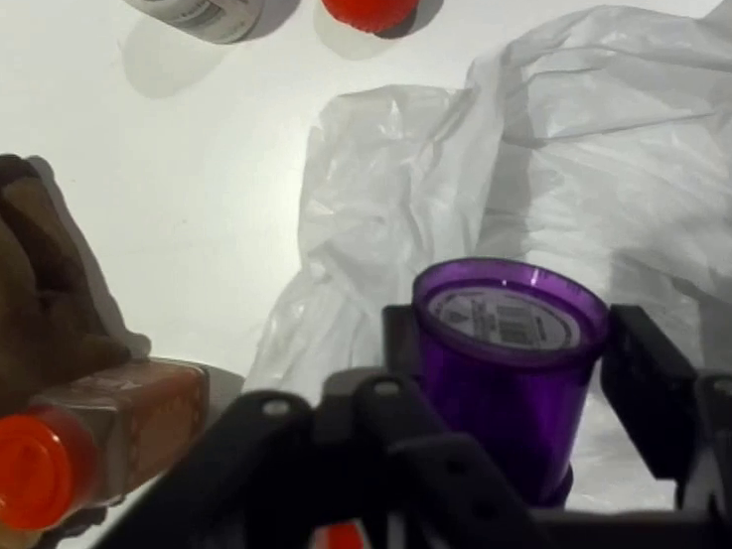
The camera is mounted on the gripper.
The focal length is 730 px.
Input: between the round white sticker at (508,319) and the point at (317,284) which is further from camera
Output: That would be the point at (317,284).
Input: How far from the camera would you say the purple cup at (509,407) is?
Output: Estimated at 0.160 m.
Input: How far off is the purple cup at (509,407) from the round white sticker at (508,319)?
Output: approx 0.022 m
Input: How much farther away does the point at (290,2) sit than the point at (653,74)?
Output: It's 0.062 m farther away.
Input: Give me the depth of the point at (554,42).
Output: Somewhere near 0.277 m.
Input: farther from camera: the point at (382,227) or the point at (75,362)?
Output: It would be the point at (75,362).
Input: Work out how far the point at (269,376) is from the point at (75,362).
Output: 0.101 m or so.
